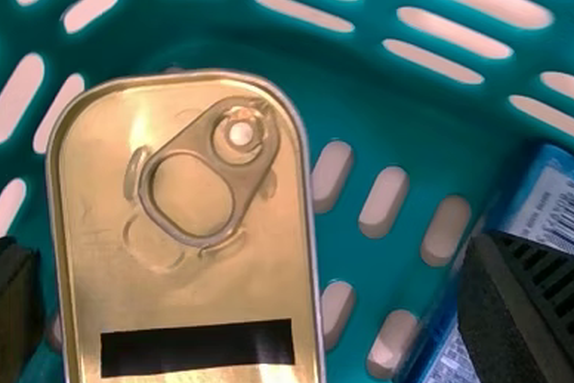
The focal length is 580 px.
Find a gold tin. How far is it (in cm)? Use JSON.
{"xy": [181, 195], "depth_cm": 12.5}
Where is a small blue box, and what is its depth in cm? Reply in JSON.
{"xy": [565, 206], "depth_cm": 14.8}
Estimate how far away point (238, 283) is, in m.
0.125
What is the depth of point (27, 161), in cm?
14.4
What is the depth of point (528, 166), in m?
0.152
